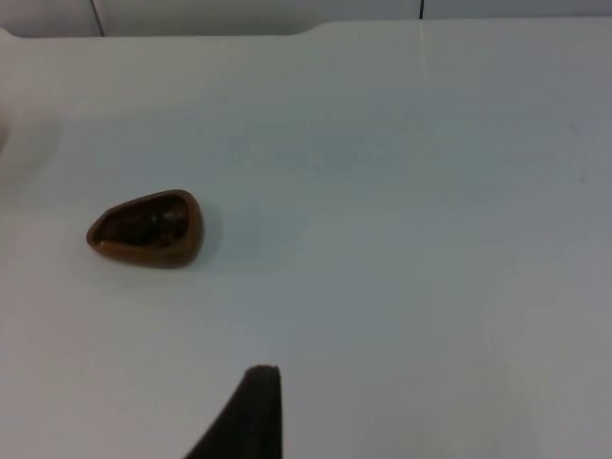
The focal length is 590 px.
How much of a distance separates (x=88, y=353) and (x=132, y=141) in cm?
24.2

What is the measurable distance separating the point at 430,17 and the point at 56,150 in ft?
1.493

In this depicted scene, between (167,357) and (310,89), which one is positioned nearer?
(167,357)

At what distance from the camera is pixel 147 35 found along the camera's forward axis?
2.500ft

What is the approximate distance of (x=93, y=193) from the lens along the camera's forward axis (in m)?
0.556

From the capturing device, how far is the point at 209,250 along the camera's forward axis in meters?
0.503

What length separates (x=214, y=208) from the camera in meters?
0.536

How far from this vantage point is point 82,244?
0.515m

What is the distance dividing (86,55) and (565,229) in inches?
22.01

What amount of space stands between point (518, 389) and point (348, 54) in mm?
430

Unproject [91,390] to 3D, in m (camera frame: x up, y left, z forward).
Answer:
(-0.115, 0.153, 0.423)

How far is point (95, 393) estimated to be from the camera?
16.59 inches

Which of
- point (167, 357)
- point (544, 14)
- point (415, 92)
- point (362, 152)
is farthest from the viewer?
point (544, 14)

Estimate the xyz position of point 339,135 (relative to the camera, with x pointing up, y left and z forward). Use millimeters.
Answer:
(93, -33, 594)

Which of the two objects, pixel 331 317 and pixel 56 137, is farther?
pixel 56 137

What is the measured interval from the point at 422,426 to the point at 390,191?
0.725 feet

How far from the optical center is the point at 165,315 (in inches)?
18.20

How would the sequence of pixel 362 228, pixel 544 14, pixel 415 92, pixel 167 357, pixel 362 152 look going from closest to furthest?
pixel 167 357
pixel 362 228
pixel 362 152
pixel 415 92
pixel 544 14

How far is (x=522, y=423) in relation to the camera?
1.287 feet

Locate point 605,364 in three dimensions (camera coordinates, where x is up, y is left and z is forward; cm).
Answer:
(-9.5, -21.0, 41.8)

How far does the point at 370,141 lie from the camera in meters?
0.587

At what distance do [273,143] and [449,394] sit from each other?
0.985ft
